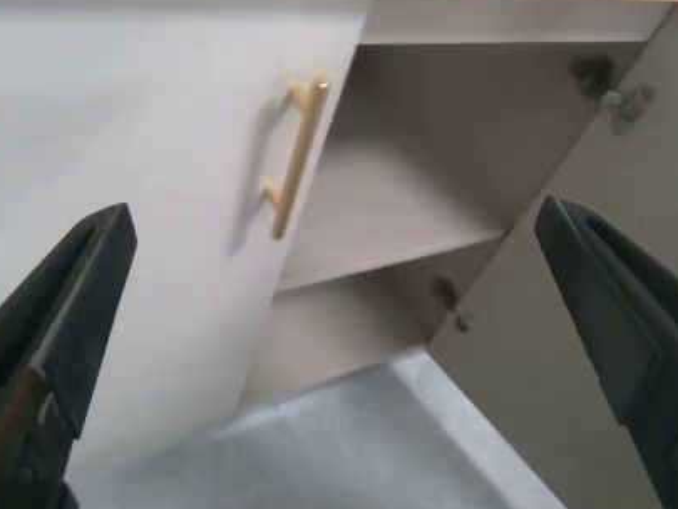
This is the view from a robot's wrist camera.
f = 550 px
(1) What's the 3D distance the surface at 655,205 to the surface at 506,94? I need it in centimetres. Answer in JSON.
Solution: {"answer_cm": 22.7}
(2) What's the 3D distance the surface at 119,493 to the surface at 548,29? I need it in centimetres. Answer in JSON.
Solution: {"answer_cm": 74.7}
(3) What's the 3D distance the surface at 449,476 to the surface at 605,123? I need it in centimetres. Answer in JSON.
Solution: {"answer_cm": 59.9}
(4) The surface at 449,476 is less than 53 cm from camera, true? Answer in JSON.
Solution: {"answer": false}
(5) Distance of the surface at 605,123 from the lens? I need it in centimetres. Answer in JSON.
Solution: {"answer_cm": 61.8}
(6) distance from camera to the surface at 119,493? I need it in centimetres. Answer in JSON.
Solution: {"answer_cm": 72.5}
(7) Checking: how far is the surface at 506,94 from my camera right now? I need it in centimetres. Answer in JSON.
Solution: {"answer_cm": 71.8}
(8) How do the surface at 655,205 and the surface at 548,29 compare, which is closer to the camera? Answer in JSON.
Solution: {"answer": "surface at 548,29"}
